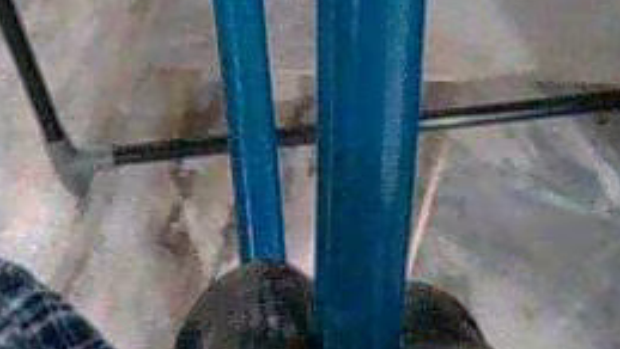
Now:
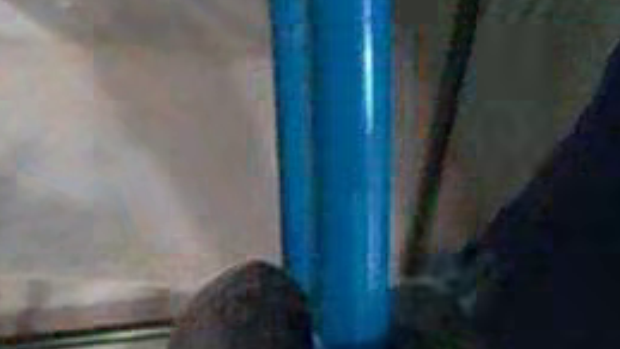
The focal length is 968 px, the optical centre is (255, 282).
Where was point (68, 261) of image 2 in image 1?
hidden
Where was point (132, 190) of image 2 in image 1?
out of view
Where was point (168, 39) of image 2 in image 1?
out of view
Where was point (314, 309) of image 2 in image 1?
on the gripper
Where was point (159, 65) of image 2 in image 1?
out of view
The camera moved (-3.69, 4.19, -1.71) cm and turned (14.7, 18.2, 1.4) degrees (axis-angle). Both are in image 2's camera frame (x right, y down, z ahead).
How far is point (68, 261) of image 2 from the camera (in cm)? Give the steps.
In image 1: hidden, so can't triangulate
Depth by eye ≈ 88.9 cm
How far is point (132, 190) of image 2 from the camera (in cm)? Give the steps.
In image 1: out of view, so can't triangulate
Depth by eye ≈ 93.5 cm
